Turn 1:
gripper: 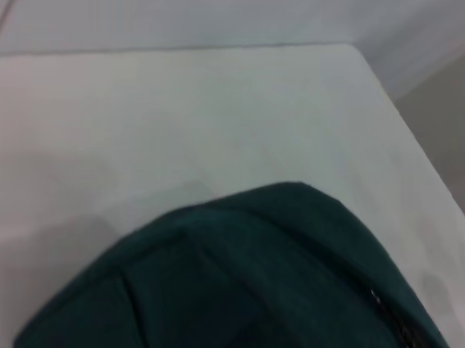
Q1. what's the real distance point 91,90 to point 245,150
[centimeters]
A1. 17.7 centimeters.

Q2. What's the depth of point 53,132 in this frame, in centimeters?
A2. 40.8 centimeters.

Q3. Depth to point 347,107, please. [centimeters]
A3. 74.1 centimeters.

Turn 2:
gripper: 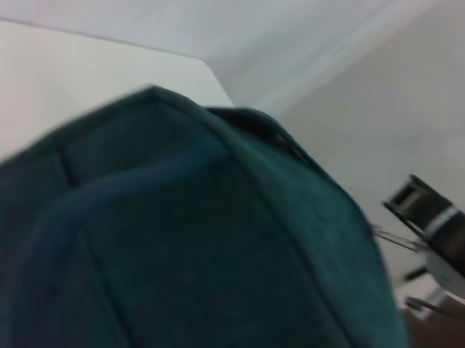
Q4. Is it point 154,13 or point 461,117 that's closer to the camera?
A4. Point 154,13.

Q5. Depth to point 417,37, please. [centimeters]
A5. 145.7 centimeters.

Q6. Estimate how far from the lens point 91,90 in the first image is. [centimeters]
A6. 45.5 centimeters.

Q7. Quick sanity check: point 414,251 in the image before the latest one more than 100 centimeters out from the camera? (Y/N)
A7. N.

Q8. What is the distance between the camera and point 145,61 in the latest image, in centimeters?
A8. 63.9 centimeters.

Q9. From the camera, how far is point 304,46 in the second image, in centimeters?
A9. 105.9 centimeters.

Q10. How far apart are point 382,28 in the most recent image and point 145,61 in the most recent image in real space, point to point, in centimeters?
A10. 87.6 centimeters.

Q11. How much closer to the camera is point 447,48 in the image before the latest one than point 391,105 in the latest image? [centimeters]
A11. 23.5 centimeters.

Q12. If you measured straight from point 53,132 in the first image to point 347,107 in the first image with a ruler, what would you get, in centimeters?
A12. 46.4 centimeters.

